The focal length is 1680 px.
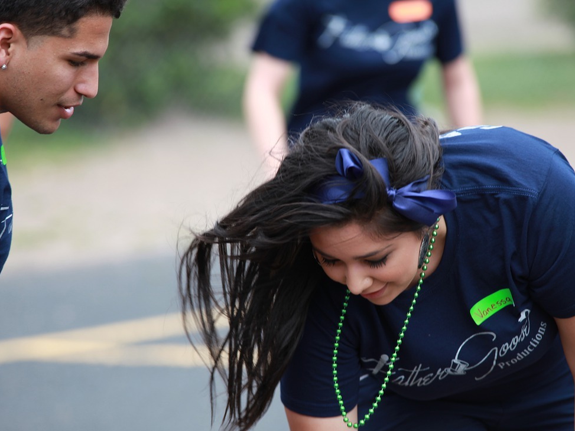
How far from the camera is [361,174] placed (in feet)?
11.5

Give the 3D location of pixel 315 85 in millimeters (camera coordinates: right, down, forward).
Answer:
(106, -499, 6413)

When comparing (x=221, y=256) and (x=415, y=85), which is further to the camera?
(x=415, y=85)

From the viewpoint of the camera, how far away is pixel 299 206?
141 inches

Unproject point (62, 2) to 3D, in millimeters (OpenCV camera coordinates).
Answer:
(-443, -420, 3306)

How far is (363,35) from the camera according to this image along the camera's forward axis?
631 cm

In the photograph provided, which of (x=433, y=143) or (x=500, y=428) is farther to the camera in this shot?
(x=500, y=428)

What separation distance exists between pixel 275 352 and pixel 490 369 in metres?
0.55

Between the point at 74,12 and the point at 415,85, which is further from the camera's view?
the point at 415,85

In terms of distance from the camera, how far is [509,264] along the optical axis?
3809 millimetres

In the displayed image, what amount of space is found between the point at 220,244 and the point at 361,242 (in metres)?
0.52

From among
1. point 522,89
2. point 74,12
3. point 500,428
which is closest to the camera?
point 74,12

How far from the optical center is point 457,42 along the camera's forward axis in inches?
266

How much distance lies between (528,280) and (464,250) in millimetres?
179

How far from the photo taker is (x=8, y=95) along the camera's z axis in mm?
3452

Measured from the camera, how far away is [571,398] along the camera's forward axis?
4622 mm

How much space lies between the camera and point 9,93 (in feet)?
11.3

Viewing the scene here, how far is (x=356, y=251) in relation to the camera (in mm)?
3615

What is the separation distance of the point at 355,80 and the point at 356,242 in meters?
2.86

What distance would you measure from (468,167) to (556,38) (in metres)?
17.9

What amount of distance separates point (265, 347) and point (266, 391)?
0.48ft

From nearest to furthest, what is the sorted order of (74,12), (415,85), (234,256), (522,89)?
1. (74,12)
2. (234,256)
3. (415,85)
4. (522,89)

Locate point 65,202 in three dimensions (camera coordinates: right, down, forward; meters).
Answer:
(-1.78, -0.10, 13.54)
